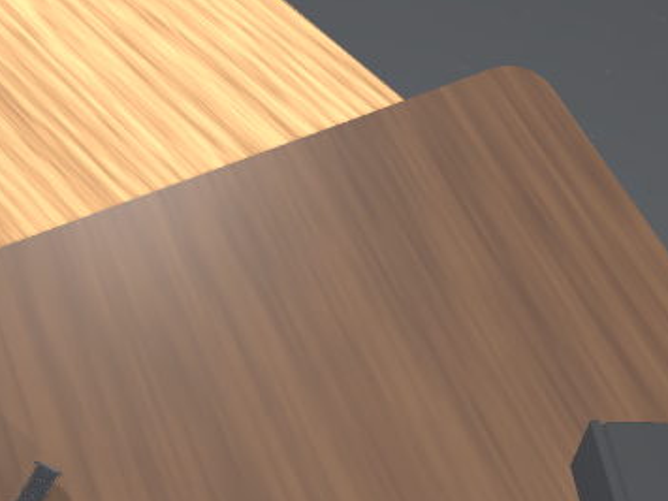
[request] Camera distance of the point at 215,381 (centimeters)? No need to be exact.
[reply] 22
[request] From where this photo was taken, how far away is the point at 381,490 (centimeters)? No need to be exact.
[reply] 21
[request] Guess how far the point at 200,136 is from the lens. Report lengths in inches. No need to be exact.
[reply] 10
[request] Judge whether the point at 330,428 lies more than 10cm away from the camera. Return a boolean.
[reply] true
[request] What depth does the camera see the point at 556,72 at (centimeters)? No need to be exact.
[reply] 148
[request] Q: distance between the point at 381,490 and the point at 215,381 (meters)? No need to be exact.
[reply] 0.05
